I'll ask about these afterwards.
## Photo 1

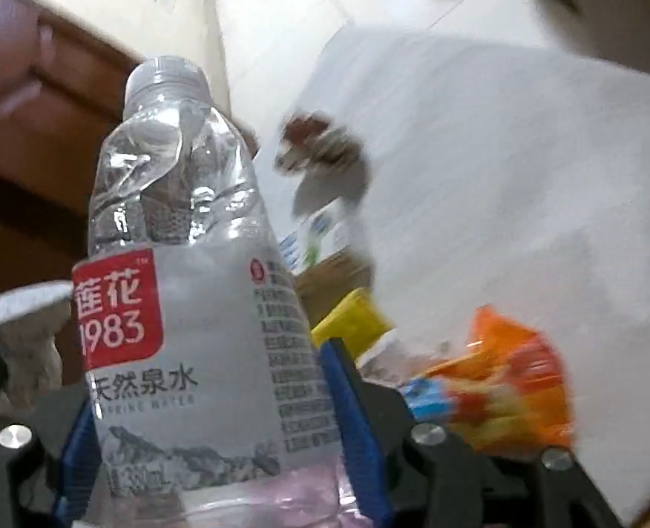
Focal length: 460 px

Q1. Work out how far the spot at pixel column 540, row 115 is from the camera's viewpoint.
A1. Close to 12.2 inches.

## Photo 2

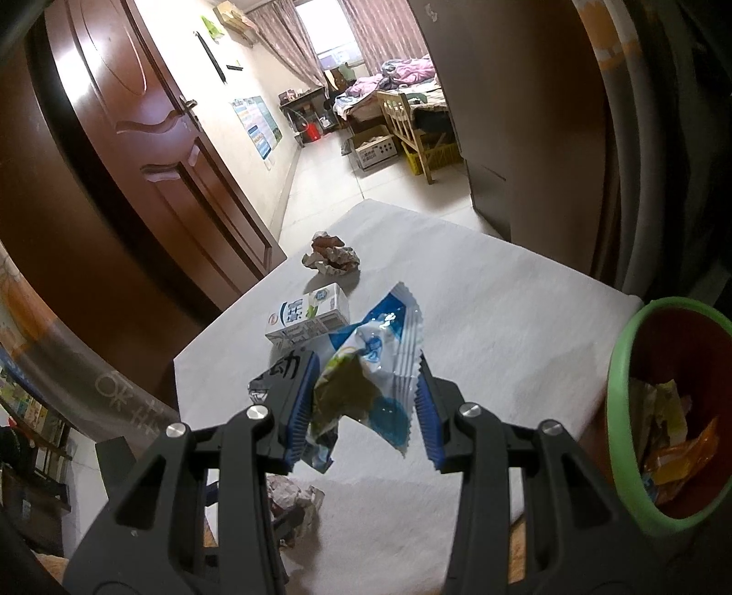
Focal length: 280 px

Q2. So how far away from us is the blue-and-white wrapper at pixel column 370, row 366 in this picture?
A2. It's about 4.0 inches away.

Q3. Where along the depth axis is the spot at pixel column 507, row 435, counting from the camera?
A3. Estimated at 2.7 inches.

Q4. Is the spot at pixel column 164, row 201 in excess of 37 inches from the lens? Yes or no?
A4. No.

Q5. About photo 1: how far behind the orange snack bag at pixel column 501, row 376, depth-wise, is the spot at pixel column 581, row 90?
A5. 2.2 inches.

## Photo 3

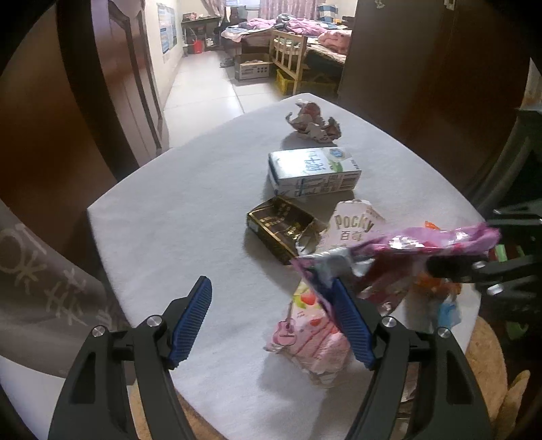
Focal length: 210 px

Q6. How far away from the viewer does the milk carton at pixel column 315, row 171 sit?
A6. It's about 8.9 inches away.

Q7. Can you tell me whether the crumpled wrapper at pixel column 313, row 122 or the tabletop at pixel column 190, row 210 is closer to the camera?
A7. Closer: the tabletop

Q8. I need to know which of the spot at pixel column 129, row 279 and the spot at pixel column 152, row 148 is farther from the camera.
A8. The spot at pixel column 152, row 148.

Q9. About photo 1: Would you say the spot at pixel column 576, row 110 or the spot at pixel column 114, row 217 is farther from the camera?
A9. I think the spot at pixel column 576, row 110.

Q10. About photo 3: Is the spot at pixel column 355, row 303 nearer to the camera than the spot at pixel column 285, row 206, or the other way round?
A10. The spot at pixel column 355, row 303, it seems.

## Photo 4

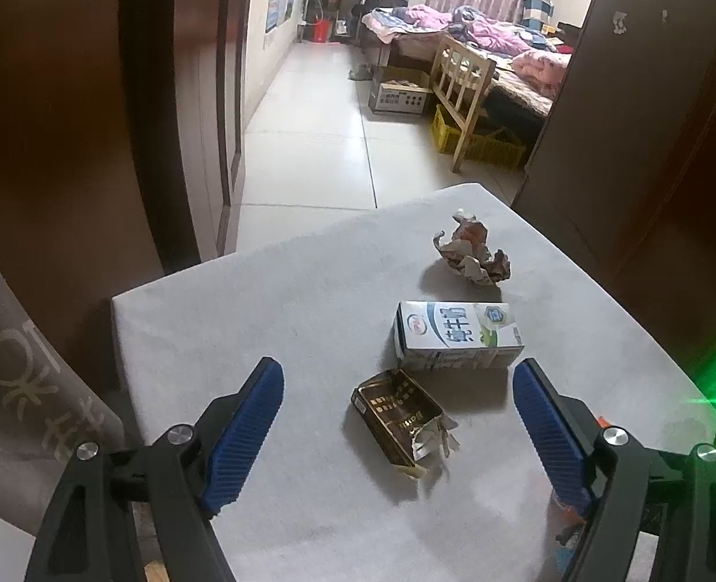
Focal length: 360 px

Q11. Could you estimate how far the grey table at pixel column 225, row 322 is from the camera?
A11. That's 12.0 inches.

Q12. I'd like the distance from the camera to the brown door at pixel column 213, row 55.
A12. It's roughly 20.1 inches from the lens.

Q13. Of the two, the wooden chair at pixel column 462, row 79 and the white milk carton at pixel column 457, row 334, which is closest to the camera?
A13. The white milk carton is nearer.

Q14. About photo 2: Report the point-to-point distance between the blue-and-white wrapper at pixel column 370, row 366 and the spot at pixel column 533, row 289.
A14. Somewhere around 10.6 inches.

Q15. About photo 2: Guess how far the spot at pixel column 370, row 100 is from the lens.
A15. 68.4 inches.

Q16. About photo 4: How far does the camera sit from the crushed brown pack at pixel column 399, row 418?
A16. I'd say 9.8 inches.

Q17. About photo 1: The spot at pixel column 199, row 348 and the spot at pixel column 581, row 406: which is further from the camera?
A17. The spot at pixel column 581, row 406 lies farther out.

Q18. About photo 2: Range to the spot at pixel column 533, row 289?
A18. I'd say 11.2 inches.

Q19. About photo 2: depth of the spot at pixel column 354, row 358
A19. 4.0 inches.

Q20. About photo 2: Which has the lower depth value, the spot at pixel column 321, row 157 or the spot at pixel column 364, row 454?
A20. the spot at pixel column 364, row 454

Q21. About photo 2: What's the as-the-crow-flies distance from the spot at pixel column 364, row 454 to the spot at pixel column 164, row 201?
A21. Roughly 27.8 inches in a straight line.

